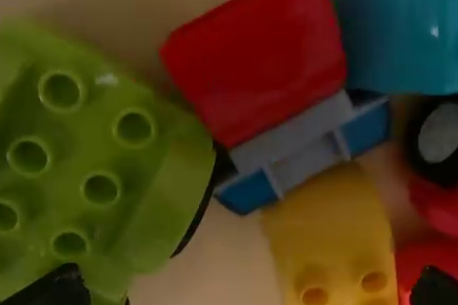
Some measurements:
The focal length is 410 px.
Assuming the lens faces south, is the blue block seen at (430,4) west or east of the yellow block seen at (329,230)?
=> west
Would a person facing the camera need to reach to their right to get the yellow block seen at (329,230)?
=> no
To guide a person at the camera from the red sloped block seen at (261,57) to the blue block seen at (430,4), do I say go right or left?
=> right
